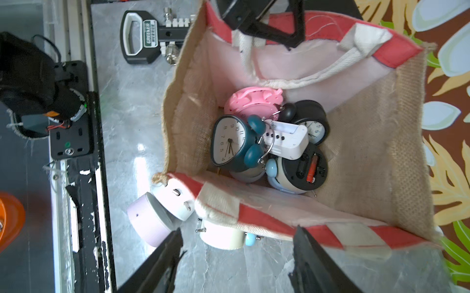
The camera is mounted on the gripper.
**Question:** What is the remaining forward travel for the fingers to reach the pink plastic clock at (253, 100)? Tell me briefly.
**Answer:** Close to 8.9 in.

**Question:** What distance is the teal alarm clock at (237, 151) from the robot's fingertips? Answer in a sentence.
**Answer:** The fingertips are 6.5 in from the teal alarm clock at (237, 151).

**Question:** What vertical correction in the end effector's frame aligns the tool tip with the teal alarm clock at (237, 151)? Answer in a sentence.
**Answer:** In the gripper's own frame, the vertical correction needed to align with the teal alarm clock at (237, 151) is 1.3 in down.

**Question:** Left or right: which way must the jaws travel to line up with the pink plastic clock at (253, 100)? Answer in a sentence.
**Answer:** Pretty sure it's right.

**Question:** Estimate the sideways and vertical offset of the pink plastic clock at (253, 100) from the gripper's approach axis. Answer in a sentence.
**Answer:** To center the pink plastic clock at (253, 100) on the tool axis, the gripper moves 1.3 in right and 1.0 in up.

